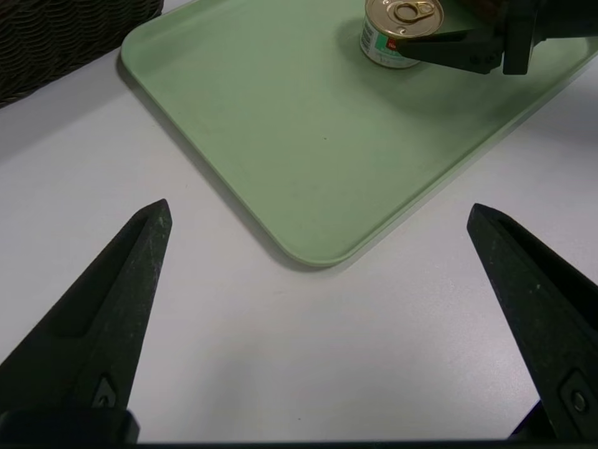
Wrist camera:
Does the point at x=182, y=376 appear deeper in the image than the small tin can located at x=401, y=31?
nope
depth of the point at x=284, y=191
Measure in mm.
Estimated at 299 mm.
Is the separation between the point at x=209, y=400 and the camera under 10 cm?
nope
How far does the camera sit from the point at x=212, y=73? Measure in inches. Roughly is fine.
The camera is 14 in from the point at x=212, y=73.
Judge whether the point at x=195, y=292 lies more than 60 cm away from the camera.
nope
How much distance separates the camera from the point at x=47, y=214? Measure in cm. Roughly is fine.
28 cm.
